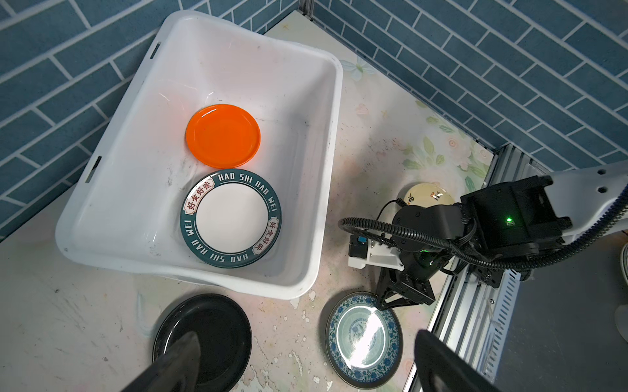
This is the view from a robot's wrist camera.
Input: Estimate how far the black plate at (210, 315) sits to the left or right of the gripper tips. Reply in plain English.
Output: 6.3 in to the left or so.
Input: gripper pushed 4 in where it points... still short of the black plate at (210, 315)? Reply YES or NO.
Output: YES
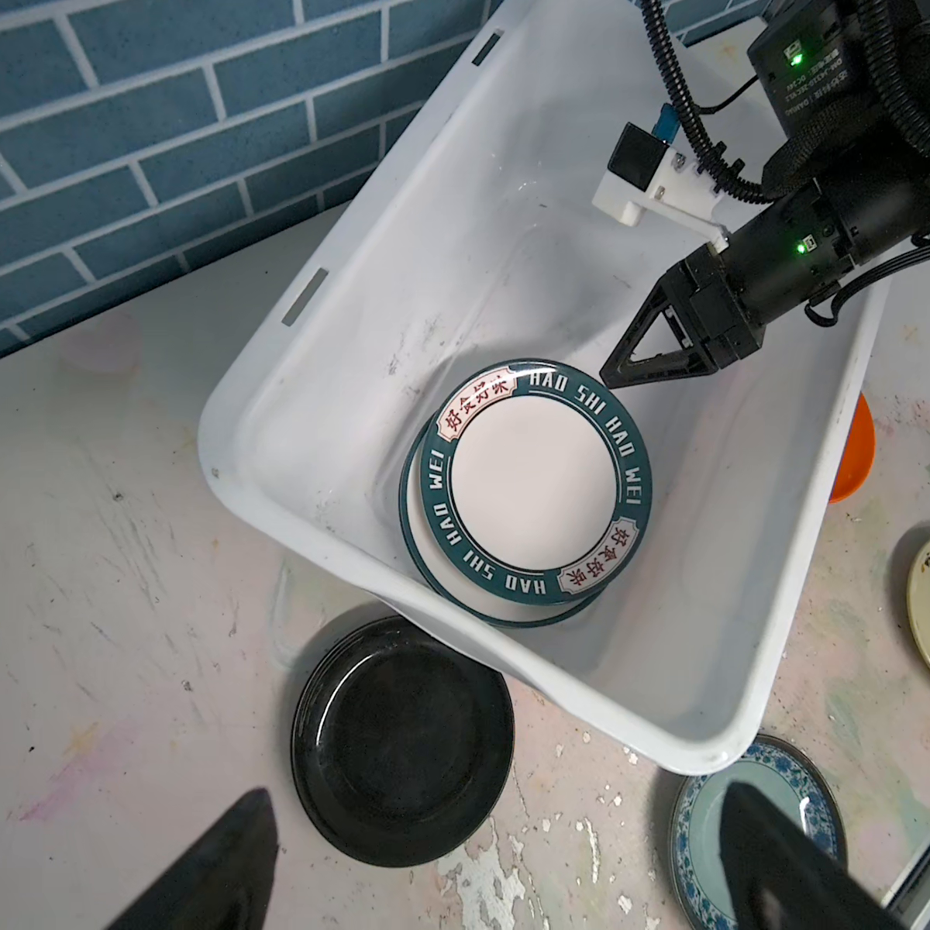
Input: Estimate how far the white plastic bin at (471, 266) sits to the left or right of the gripper tips. Reply in plain English.
Output: 0.6 in to the left or so.
Input: gripper pushed 7 in where it points... still short of the white plastic bin? Reply YES or NO.
Output: YES
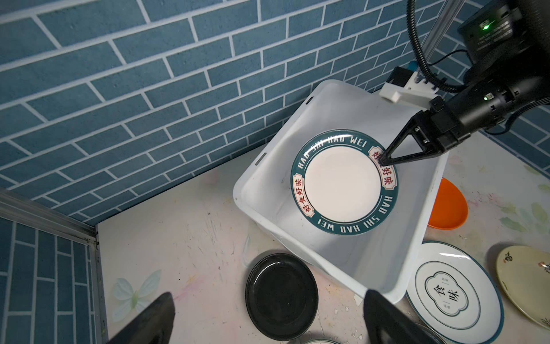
Input: Estimate how far the black plate at (281, 295) sits to the left or right of the gripper tips. Reply in plain English.
Output: 1.3 in to the right or so.
Input: gripper pushed 19 in where it points... still short of the lettered-rim plate at (346, 138)? Reply YES or NO.
Output: NO
